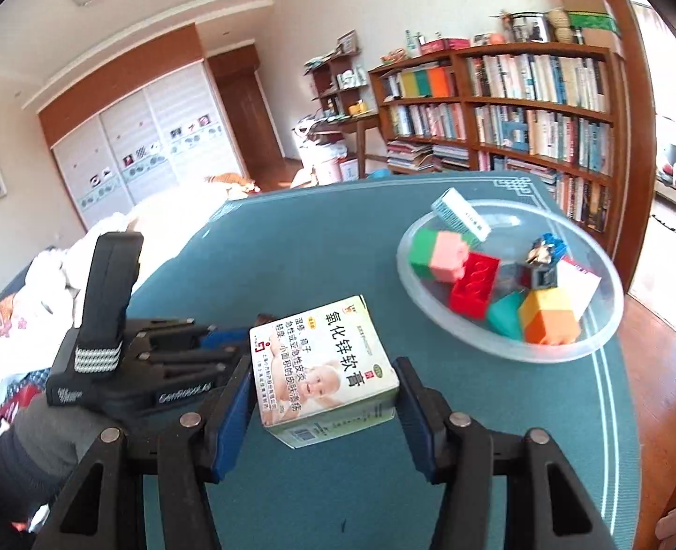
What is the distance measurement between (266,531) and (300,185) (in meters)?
3.605

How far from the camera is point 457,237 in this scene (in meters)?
0.214

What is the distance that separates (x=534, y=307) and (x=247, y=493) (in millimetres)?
240

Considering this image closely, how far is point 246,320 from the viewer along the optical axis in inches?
11.96

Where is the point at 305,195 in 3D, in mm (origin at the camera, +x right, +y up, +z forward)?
(-69, 174, 609)

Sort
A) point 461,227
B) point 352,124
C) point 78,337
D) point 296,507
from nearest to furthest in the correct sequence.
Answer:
point 78,337 → point 296,507 → point 461,227 → point 352,124

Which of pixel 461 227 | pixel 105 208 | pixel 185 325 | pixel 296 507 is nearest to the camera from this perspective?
pixel 296 507

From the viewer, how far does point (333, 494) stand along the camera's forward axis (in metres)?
0.139

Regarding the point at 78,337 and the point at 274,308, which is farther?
the point at 274,308

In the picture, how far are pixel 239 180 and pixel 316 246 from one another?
1.902 metres

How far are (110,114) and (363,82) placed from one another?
301.5 centimetres

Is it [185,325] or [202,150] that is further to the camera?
[202,150]

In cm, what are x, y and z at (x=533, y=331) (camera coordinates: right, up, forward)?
(14.1, -3.8, 16.9)

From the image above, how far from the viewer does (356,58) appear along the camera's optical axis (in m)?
1.956

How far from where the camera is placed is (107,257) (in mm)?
110

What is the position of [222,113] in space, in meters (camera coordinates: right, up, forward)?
(-1.419, 2.045, 3.009)

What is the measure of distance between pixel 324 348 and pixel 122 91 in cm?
410.0

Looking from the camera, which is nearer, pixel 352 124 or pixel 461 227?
pixel 461 227

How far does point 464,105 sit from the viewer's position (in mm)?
1196

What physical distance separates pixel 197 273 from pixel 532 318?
0.463 m

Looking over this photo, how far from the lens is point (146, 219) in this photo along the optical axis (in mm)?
1158

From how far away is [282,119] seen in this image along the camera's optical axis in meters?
4.197

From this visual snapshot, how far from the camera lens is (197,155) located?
120.83 inches
